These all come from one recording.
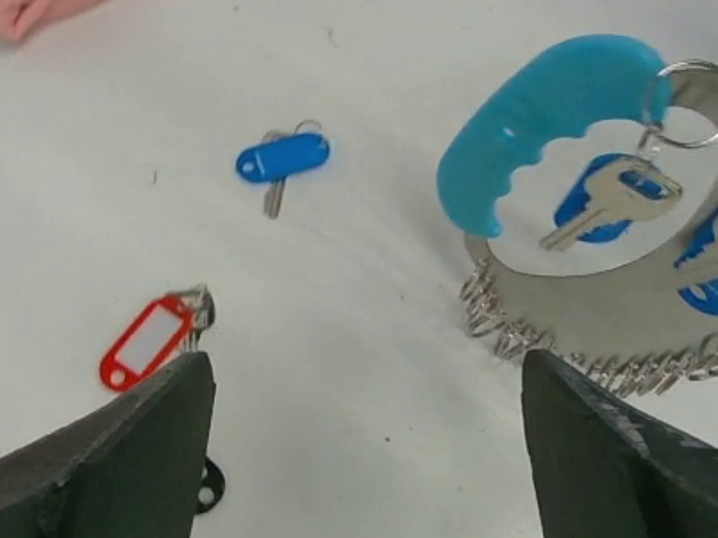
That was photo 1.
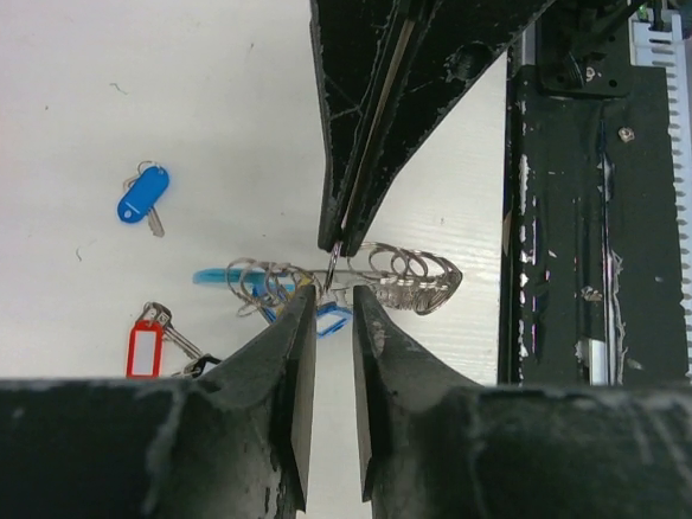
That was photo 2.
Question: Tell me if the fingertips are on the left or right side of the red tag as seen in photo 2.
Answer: Right

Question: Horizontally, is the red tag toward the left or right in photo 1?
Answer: Left

